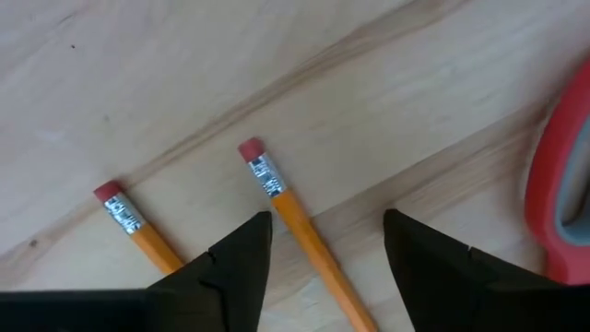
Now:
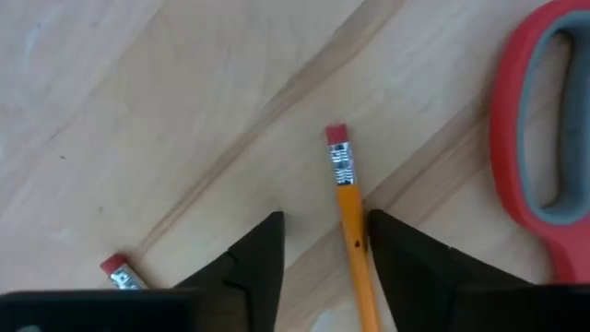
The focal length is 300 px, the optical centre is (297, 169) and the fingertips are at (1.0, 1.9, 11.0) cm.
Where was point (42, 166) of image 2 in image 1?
[45, 50]
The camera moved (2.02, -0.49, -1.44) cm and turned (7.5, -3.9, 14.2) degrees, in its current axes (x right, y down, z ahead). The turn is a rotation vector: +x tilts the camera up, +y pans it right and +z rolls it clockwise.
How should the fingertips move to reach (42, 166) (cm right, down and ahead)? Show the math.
In image 1: (45, 50)
Lens distortion: small
Without the rotation = (45, 50) rotated by (-7.5, 3.9, -14.2) degrees = (69, 155)
Parallax in x = 69 - 42 = 27 px
Pixels from centre = 69 - 297 = -228 px
Depth = (focal length * move right - pixels from centre * move ahead) / parallax = (300 * 2.02 - (-228) * (-1.44)) / 27 = (606 - 328.32) / 27 = 277.68 / 27 = 10.3 cm
Right of the camera = (x - centre x) * depth / focal length = (42 - 297) * 10.3 / 300 = -8.8 cm
Down from the camera = (y - centre y) * depth / focal length = (166 - 169) * 10.3 / 300 = -0.1 cm
From the fingertips = (right, down, depth) - fingertips = (-8.8, -0.1, 10.3) - (1.0, 1.9, 11.0) = (-9.8, -2.0, -0.7) cm
Between the fingers? no
